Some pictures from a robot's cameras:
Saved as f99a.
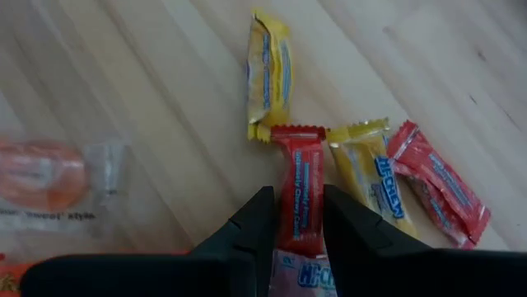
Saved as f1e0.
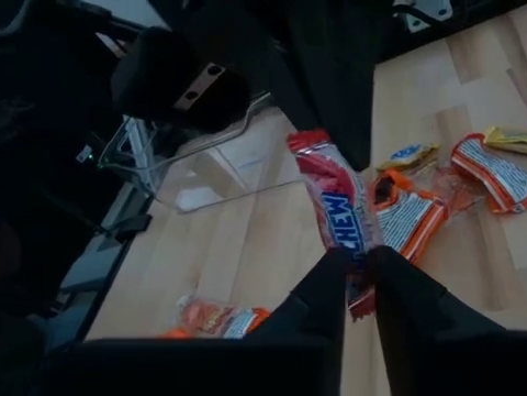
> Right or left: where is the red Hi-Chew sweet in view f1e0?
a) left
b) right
b) right
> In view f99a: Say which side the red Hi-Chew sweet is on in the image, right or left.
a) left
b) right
b) right
